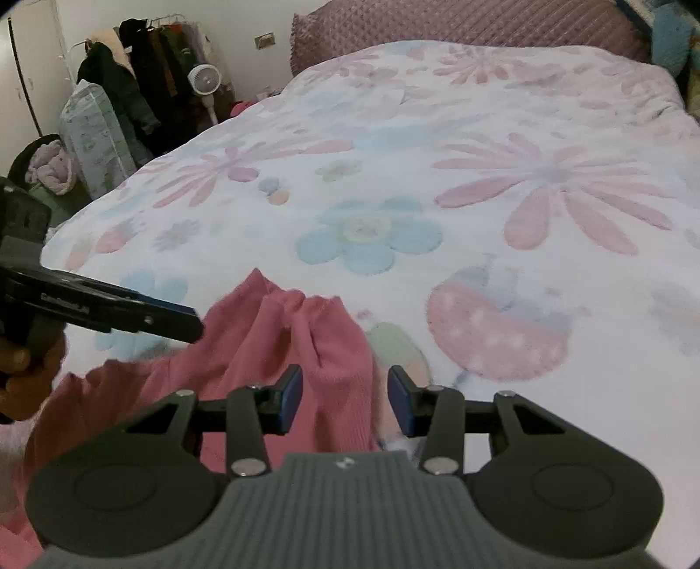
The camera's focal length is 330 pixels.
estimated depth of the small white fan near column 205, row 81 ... 176.7 cm
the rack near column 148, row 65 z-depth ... 148.6 cm
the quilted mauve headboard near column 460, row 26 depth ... 97.3 cm
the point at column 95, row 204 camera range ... 71.7 cm
